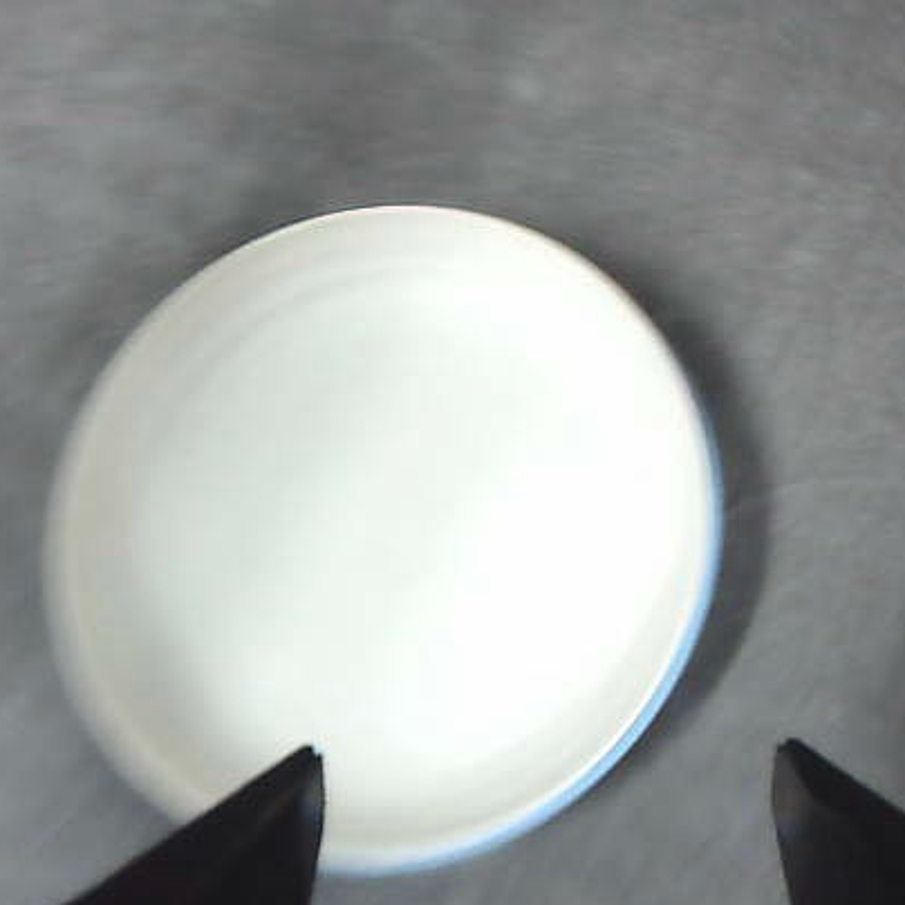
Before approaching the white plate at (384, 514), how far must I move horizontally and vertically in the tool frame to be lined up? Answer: It's 0.052 metres left and 0.040 metres down in the gripper's frame.
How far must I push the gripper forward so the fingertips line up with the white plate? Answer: 0.203 metres from the fingertips.
